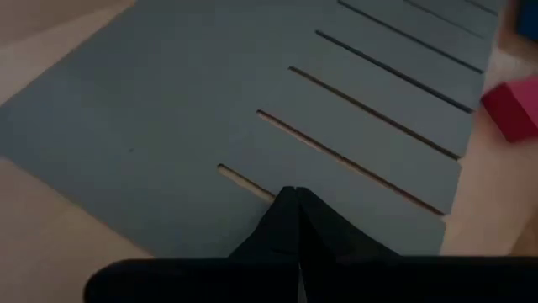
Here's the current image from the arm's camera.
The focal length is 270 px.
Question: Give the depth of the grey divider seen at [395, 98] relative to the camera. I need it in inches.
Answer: 4.9 inches

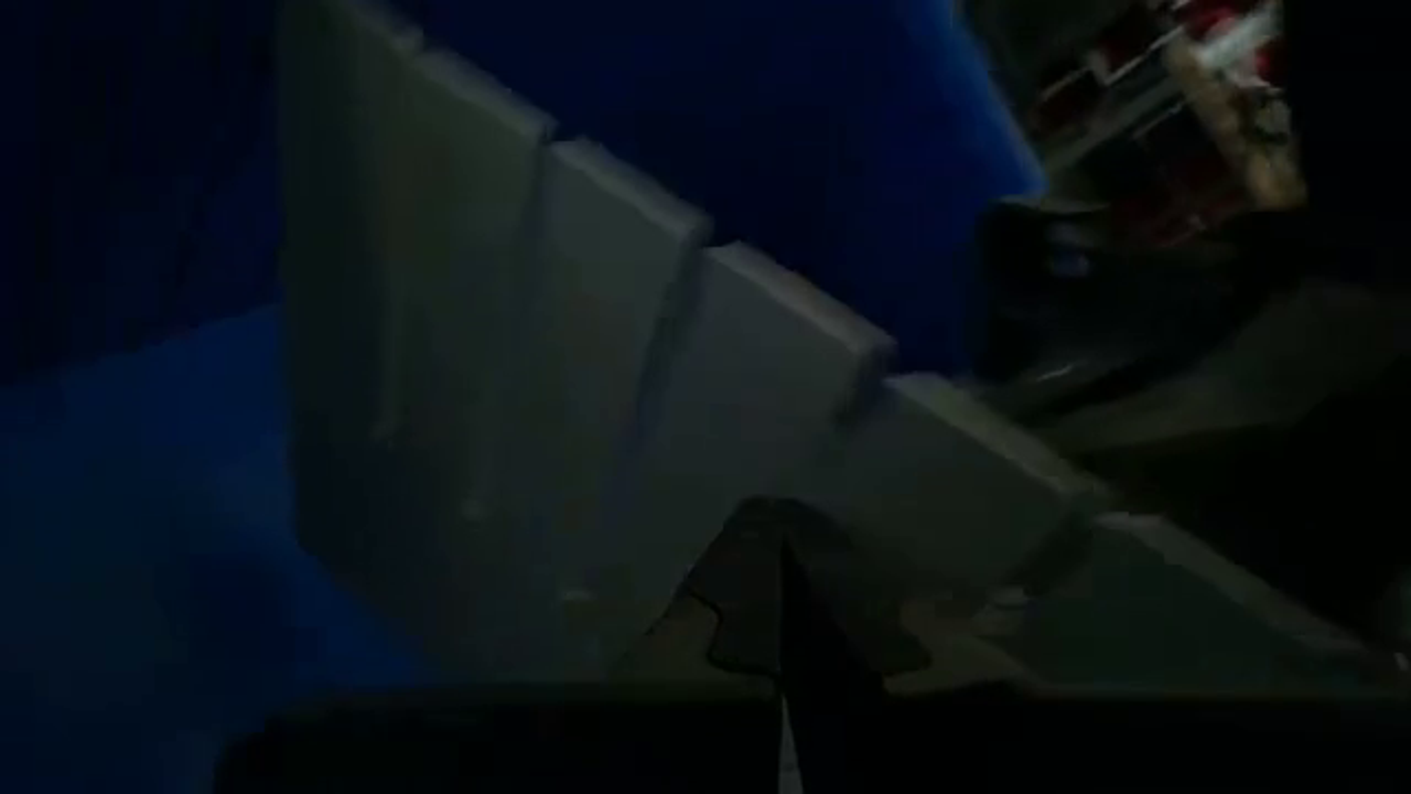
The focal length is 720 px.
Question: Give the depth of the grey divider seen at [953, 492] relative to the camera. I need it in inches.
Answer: 4.1 inches

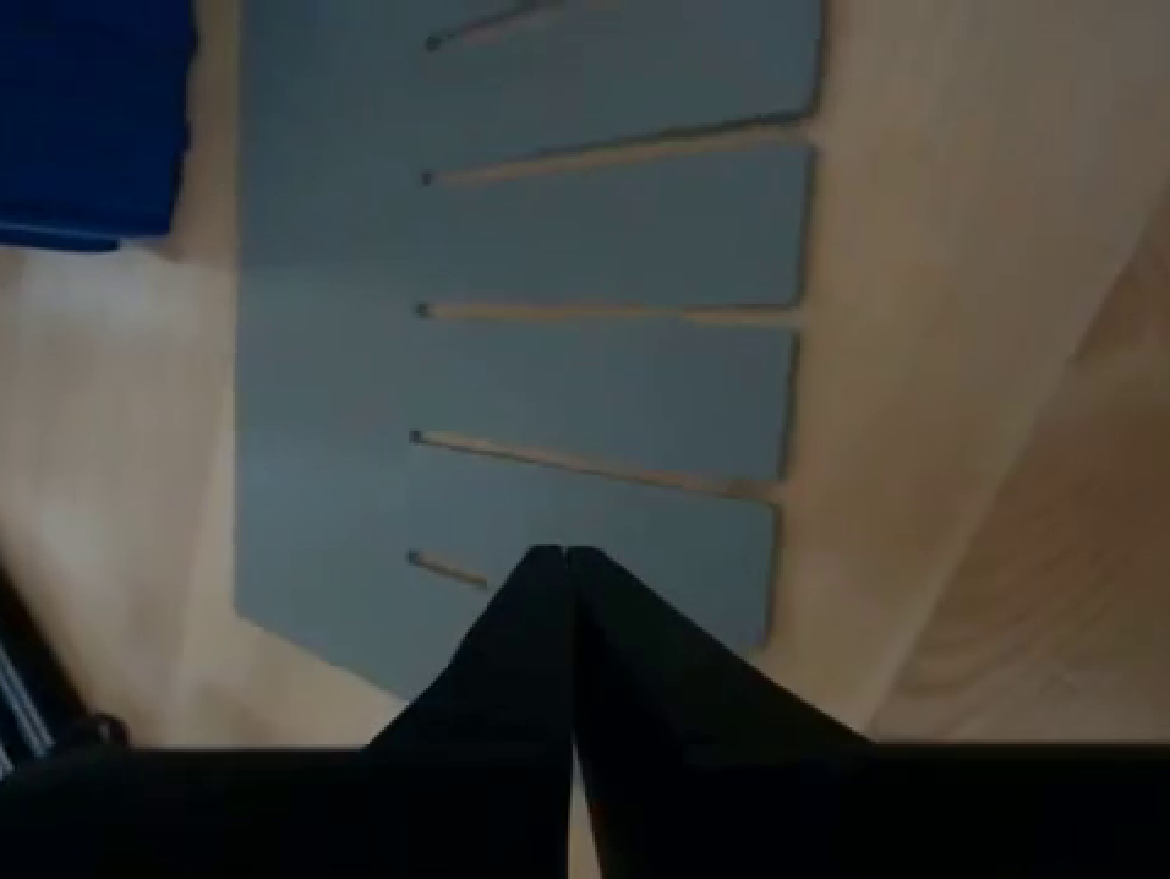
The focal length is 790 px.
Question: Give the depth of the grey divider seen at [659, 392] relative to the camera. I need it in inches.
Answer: 6.3 inches

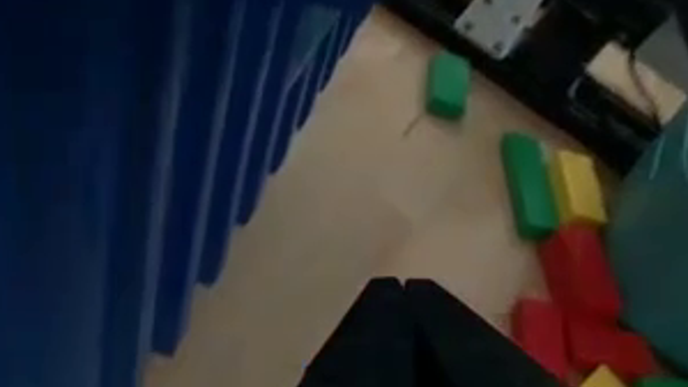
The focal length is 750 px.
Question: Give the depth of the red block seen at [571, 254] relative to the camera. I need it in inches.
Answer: 19.7 inches

